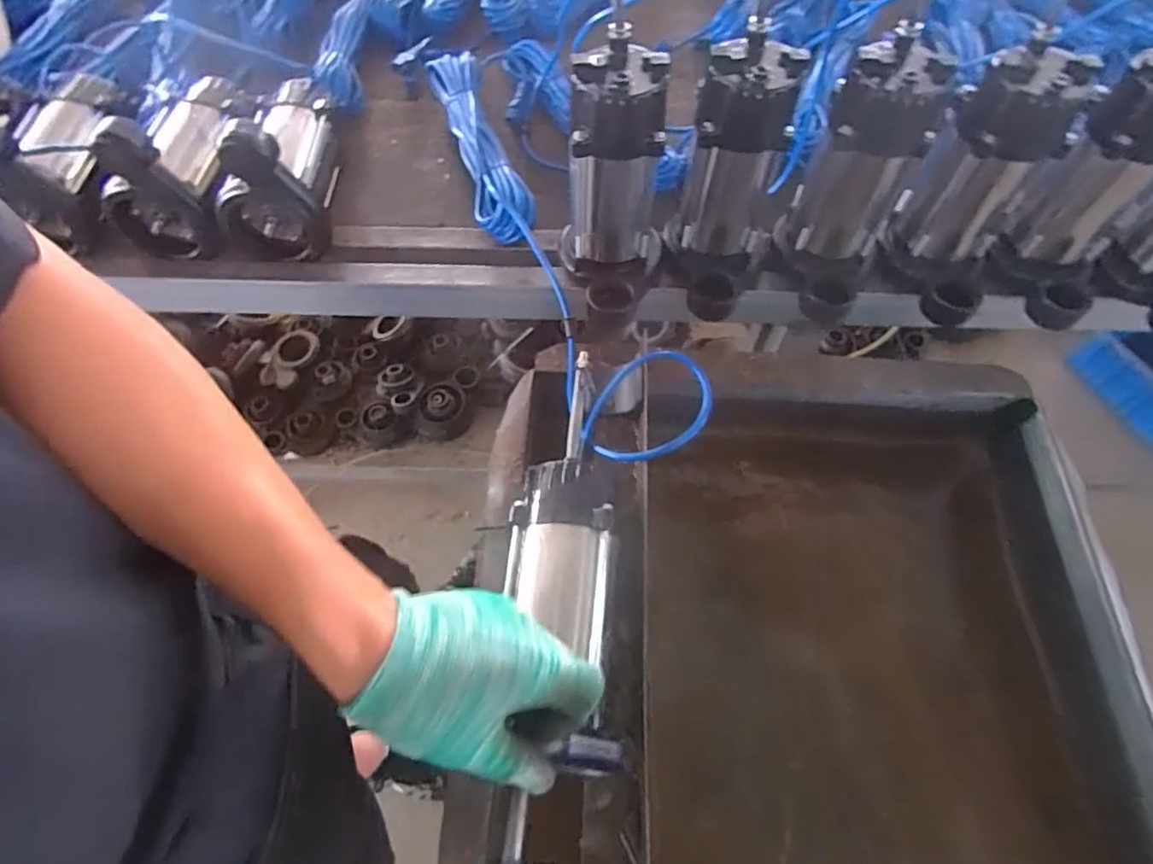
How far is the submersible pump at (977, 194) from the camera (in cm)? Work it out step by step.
Opposite edges: (1063, 48), (921, 311)
True span ≈ 30.5 cm
Span in the image = √((1063 − 921)² + (311 − 48)²) = 299 px
Focal length ≈ 610 px
Distance from the camera = focal length × true span / span in the image = 610 × 30.5 / 299 = 62.2 cm
